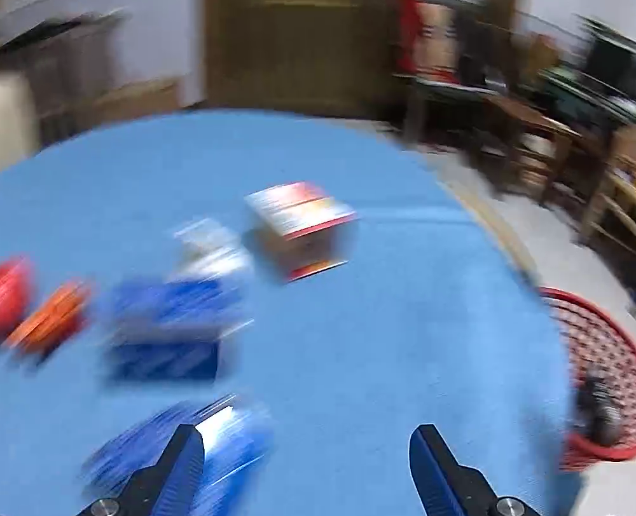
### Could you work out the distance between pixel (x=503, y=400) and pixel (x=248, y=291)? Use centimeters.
21.4cm

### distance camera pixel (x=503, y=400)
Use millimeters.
242mm

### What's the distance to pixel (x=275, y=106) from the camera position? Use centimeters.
258.7cm

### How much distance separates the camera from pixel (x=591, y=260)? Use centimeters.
155.0cm

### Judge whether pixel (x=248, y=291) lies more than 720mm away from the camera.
nope

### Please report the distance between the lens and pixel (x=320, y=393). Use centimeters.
24.0cm

